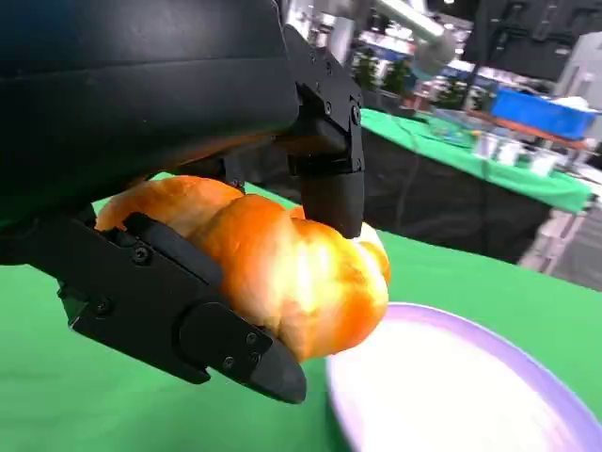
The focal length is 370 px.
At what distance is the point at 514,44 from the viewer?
2.073m

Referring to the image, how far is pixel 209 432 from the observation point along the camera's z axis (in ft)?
0.666

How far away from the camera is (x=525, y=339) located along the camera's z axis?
374 millimetres

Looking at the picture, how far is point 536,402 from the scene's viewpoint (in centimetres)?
28.0

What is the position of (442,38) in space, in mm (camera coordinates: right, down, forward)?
(536, -745, 1441)

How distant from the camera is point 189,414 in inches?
8.25

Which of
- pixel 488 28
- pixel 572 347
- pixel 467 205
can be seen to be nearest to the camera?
pixel 572 347

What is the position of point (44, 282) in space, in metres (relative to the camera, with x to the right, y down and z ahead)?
(-0.196, 0.041, 0.275)

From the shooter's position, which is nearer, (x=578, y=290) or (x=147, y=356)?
(x=147, y=356)

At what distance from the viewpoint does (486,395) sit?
0.923 ft

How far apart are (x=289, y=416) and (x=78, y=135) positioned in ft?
0.711

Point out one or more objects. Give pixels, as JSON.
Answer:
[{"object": "bread", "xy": [282, 268]}]

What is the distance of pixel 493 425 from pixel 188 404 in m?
0.207

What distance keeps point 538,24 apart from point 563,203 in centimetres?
155.3

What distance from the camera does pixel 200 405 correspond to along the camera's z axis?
0.217 meters

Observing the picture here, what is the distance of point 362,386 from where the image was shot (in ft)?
0.842

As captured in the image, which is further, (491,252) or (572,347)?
(491,252)

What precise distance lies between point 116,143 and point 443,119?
4.956ft
